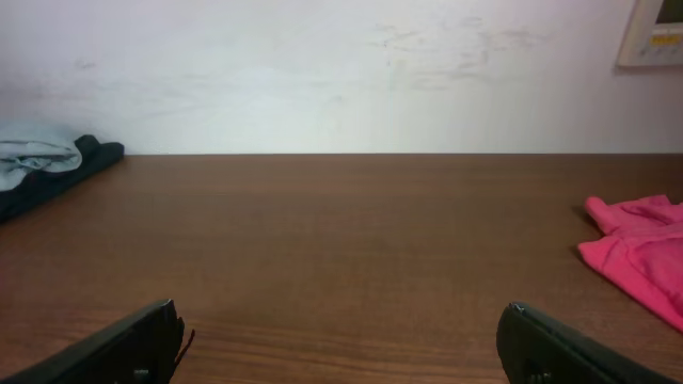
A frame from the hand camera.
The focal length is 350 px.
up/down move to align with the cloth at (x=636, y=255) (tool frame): Down by 12.4 cm
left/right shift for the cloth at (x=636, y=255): Right by 28.8 cm
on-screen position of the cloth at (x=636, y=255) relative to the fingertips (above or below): Above
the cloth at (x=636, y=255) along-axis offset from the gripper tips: 20.7 cm
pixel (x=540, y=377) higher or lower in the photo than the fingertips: Lower
